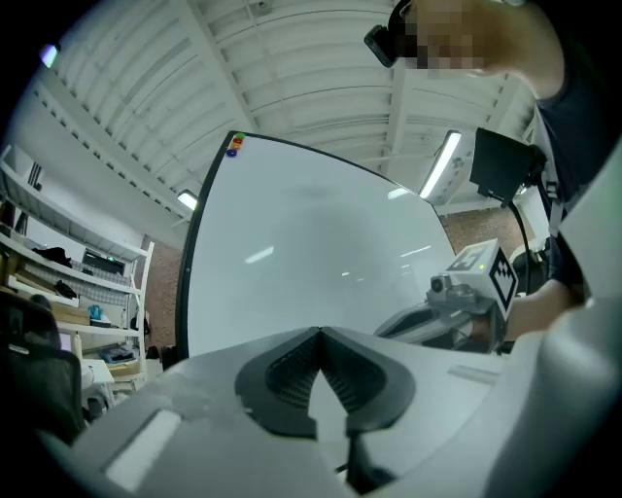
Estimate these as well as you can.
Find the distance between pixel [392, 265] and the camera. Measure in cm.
Close to 38.0 cm.
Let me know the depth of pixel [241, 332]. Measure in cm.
Pixel [241, 332] sits about 19.0 cm away.
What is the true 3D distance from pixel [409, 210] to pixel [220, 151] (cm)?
I get 73.3 cm.
